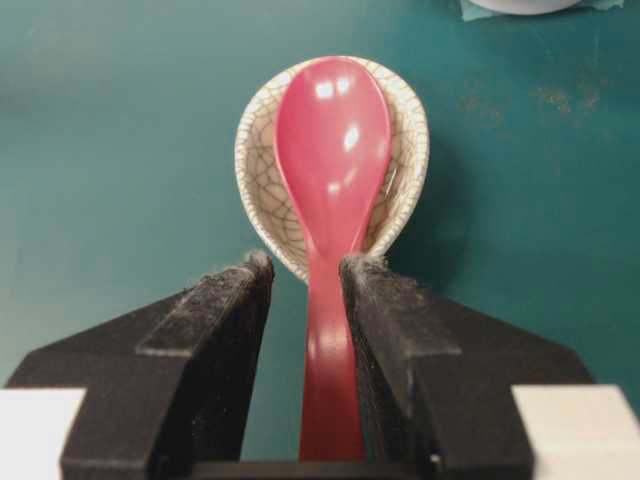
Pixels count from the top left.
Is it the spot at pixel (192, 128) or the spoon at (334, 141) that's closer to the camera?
the spoon at (334, 141)
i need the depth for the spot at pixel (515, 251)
around 0.222 m
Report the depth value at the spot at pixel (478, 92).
around 0.261 m
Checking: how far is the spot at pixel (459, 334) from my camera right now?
around 0.093 m
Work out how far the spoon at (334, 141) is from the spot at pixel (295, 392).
around 0.084 m
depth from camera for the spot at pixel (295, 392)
around 0.203 m
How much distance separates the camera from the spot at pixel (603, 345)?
around 0.201 m
